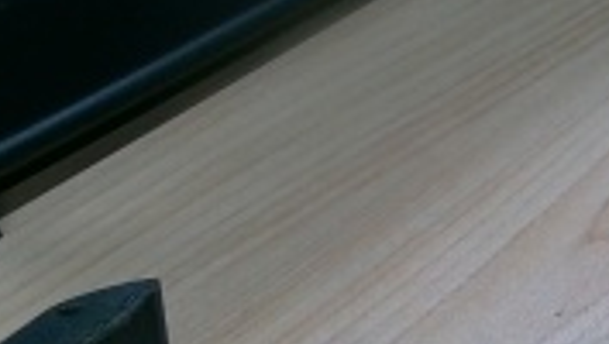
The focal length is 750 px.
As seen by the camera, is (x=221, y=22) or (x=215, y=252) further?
(x=221, y=22)

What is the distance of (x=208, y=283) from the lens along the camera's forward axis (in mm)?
209

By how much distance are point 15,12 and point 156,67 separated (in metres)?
0.084

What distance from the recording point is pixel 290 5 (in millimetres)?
282

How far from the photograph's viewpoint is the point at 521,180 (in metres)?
0.205

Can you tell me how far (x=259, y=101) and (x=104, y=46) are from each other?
0.060 metres

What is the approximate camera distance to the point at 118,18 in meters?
0.297

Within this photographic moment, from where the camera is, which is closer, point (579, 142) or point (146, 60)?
point (579, 142)

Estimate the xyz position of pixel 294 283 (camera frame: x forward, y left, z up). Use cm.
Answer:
(20.0, 0.2, -3.0)

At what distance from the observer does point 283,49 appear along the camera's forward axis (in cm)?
28.6

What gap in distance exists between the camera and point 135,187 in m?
0.249

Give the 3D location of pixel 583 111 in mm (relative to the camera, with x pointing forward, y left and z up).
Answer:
(219, -84, 19)

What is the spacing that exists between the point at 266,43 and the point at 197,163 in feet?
0.206

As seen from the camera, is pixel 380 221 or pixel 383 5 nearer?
pixel 380 221

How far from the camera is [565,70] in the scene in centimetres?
23.6

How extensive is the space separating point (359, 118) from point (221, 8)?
0.072m

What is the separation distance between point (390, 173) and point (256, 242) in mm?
44

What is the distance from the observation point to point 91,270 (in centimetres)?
22.6

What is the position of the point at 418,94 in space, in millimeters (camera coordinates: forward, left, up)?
(247, -38, 25)

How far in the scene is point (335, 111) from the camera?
0.251m

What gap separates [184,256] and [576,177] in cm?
11.2
